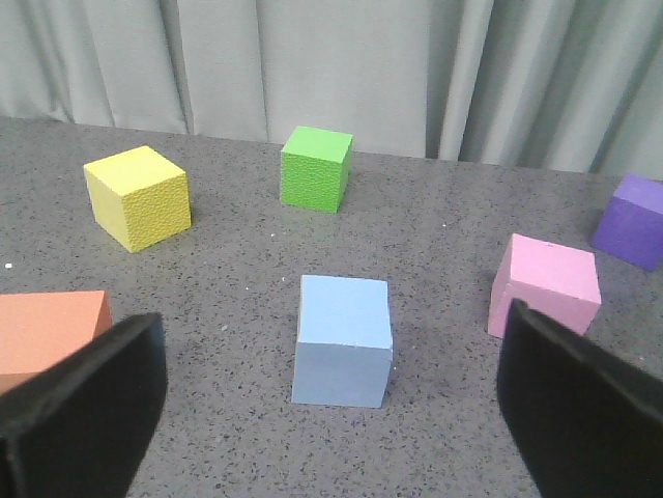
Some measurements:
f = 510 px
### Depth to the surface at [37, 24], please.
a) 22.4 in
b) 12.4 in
a

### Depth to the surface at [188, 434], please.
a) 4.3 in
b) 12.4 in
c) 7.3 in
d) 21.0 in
b

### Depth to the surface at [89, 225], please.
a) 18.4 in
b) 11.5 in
a

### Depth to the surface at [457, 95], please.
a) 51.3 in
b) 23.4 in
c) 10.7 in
b

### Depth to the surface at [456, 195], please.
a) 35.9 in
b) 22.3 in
b

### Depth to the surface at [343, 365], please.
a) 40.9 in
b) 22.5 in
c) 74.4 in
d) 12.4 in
d

